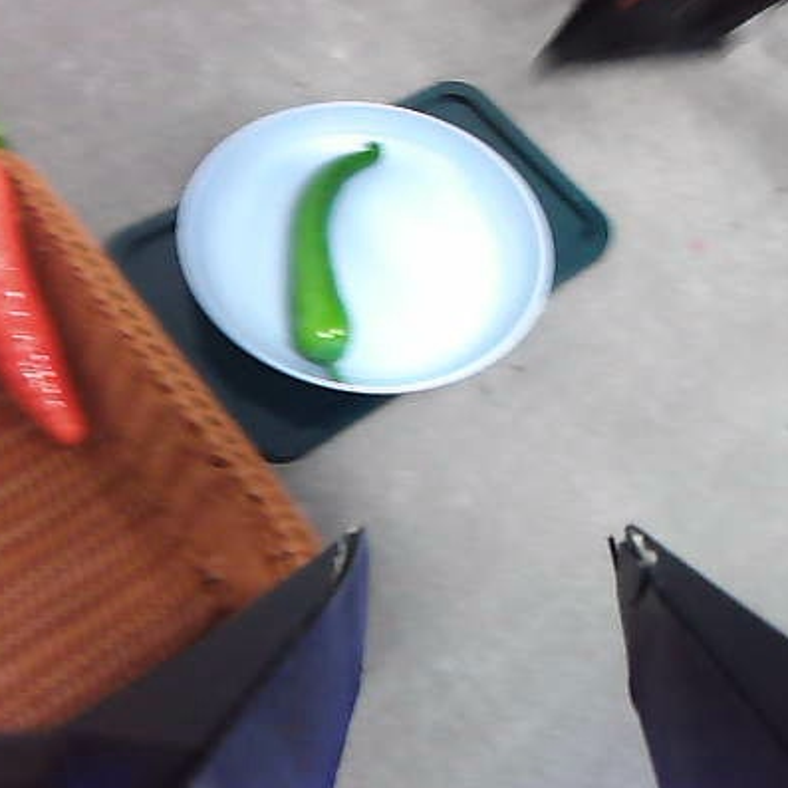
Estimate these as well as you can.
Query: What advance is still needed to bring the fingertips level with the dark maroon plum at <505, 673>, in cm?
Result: I can't see the dark maroon plum here.
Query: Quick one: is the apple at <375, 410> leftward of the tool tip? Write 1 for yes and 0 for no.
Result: This image doesn't seem to have an apple in it.
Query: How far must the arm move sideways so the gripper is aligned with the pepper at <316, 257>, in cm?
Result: 9.6 cm to the left
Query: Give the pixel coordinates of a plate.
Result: <439, 276>
